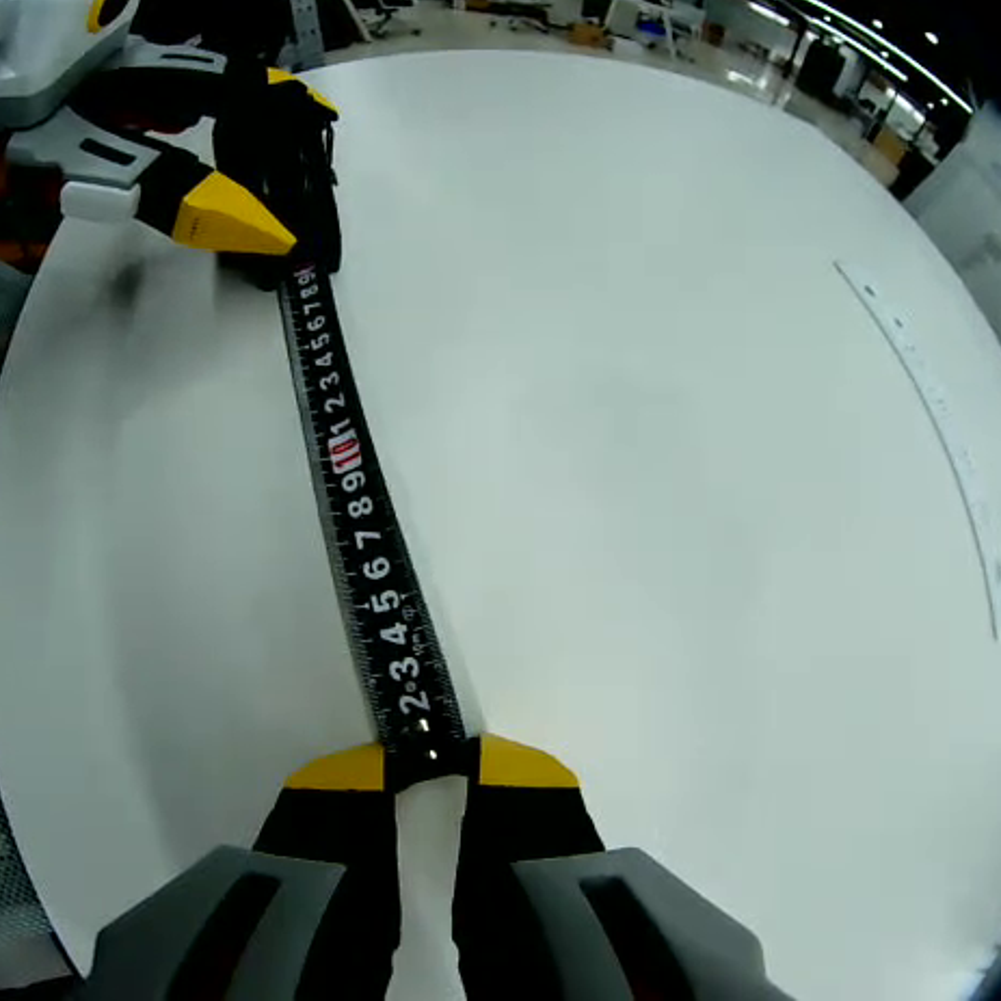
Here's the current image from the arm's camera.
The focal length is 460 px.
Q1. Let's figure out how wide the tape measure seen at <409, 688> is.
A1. ~2.0 cm

